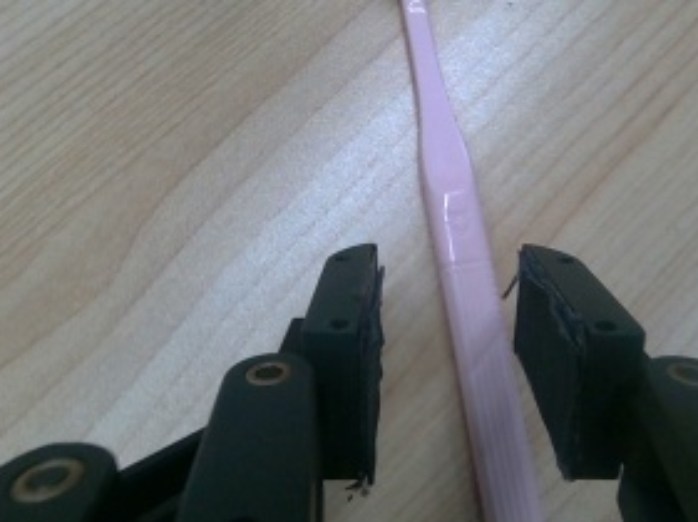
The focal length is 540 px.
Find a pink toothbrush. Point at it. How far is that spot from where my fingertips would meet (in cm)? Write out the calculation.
Where the fingertips would meet: at (463, 308), depth ≈ 11.2 cm
Pink toothbrush: at (443, 187), depth ≈ 13.4 cm
Ahead = object depth - fingertip depth = 13.4 - 11.2 = 2.2 cm
Right of the fingertips ≈ -0.3 cm
Down from the fingertips ≈ -2.9 cm
Distance = √(ahead² + right² + down²) = √(2.2² + (-0.3)² + (-2.9)²) = 3.7 cm
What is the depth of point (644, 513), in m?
0.072
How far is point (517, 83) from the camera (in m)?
0.138
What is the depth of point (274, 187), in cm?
13.2
